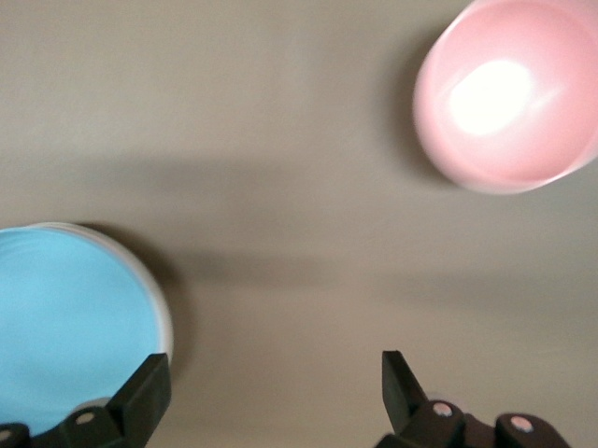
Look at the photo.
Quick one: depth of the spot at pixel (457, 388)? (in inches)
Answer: 13.6in from the camera.
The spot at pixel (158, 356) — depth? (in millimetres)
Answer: 142mm from the camera.
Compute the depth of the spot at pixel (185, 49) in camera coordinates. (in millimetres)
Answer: 301mm, roughly.
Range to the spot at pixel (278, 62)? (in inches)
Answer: Its depth is about 11.8in.
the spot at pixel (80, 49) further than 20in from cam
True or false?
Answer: False.
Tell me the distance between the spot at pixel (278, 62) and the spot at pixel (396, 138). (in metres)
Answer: Estimated: 0.117m.
